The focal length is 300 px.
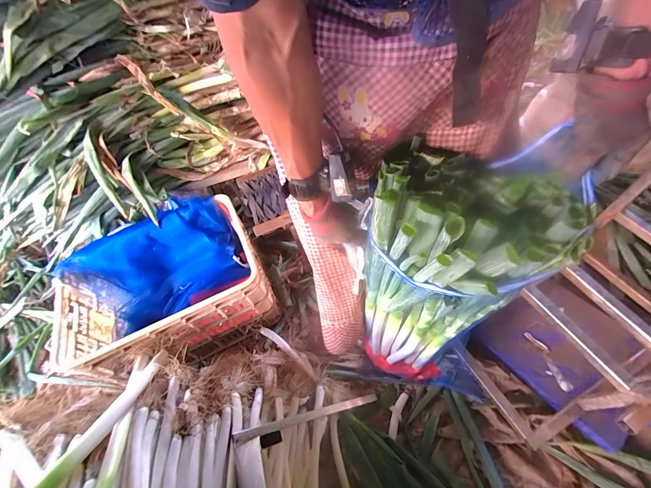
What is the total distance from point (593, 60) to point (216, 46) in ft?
3.345

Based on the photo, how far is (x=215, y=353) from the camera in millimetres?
992

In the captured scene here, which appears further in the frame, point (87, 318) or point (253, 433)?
point (87, 318)

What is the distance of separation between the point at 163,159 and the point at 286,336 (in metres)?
0.668

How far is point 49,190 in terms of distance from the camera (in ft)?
2.875

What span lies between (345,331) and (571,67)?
613mm

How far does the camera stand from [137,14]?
876 millimetres

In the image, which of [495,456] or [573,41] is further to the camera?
[495,456]

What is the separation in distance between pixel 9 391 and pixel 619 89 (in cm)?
175.4

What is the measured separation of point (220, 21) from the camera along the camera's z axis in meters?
0.263

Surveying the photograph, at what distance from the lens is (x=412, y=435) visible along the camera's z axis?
0.826 meters

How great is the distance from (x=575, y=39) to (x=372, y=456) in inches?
36.10

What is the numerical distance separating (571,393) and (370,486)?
0.550 m

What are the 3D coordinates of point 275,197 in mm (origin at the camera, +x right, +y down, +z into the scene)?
(-149, -140, 910)

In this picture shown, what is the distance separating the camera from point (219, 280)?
3.275 feet

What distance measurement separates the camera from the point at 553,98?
1.130 metres

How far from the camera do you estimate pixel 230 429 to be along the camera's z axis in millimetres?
694

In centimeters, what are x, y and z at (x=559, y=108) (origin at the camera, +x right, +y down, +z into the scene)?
(85.7, -49.6, 111.5)

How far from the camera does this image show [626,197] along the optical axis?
76.0 cm

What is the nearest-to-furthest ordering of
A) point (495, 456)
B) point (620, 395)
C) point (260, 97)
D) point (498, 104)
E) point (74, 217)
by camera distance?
point (260, 97) < point (498, 104) < point (620, 395) < point (495, 456) < point (74, 217)

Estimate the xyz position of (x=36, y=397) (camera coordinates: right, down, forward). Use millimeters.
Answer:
(-995, 529, 1048)

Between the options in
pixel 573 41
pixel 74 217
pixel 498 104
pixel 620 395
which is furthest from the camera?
pixel 74 217
